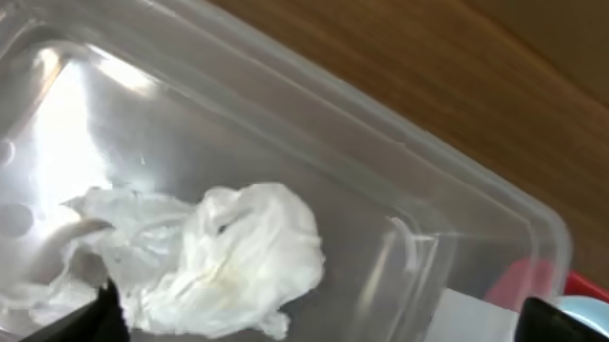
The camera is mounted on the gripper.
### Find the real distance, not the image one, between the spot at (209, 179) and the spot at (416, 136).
13.4 centimetres

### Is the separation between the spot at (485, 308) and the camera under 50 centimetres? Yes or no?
Yes

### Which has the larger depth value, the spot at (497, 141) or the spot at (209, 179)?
The spot at (497, 141)

